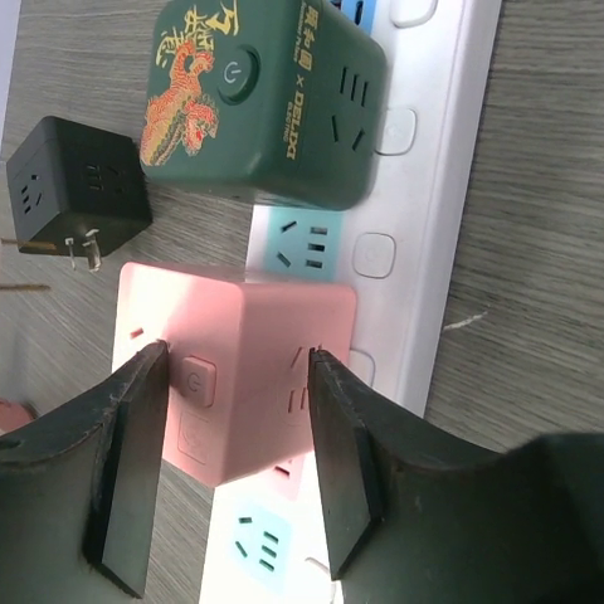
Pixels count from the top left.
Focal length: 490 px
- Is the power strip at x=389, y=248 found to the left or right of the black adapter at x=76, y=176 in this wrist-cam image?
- Right.
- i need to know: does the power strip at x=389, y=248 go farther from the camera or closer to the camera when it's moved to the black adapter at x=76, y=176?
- Farther.
